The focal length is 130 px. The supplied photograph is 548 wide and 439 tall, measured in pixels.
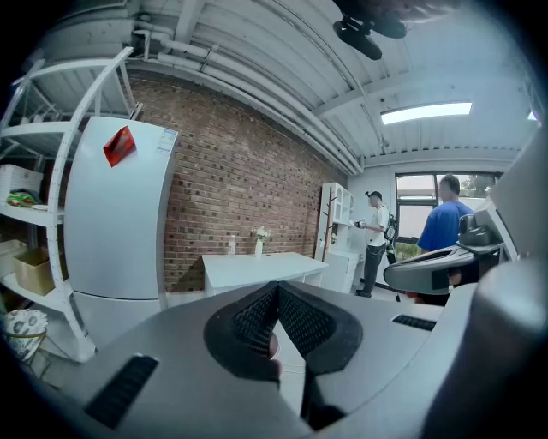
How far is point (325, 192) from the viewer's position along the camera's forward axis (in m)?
2.08

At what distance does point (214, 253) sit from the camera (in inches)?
45.75

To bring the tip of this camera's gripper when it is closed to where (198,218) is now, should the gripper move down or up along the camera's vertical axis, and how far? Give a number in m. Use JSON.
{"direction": "up", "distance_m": 0.051}

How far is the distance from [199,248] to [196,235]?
12.4cm

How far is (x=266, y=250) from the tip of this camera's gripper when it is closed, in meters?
1.47

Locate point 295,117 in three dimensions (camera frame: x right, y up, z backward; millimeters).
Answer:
(263, 1258, -1378)

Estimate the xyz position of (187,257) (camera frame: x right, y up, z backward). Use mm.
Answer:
(-786, -356, -1004)

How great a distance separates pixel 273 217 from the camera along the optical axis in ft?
5.18

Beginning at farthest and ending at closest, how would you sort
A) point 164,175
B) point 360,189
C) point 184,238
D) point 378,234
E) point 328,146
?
1. point 360,189
2. point 328,146
3. point 378,234
4. point 184,238
5. point 164,175

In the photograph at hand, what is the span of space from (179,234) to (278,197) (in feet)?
3.80

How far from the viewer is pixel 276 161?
156.5 cm

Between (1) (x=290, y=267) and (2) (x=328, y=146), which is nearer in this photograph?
(1) (x=290, y=267)

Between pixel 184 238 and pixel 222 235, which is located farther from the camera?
pixel 222 235

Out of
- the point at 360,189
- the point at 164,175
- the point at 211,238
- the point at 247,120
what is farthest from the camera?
the point at 360,189

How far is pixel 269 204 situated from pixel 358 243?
217.1cm

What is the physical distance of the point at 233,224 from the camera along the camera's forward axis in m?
1.27

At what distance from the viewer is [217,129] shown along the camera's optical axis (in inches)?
42.66

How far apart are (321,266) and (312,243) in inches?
32.86

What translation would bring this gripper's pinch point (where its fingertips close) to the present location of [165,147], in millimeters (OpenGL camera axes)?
(-498, 372, -324)

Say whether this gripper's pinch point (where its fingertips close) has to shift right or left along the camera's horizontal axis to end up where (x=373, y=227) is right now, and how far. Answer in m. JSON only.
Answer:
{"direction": "right", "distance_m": 1.478}

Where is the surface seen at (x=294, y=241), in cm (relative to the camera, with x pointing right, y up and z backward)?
(29.1, -33.9, -184.0)

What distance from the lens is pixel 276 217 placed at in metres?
1.60

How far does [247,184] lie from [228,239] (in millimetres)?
608

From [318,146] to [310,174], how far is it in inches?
19.70

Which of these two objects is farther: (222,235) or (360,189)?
(360,189)

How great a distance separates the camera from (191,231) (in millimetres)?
1026

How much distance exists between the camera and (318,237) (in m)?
2.10
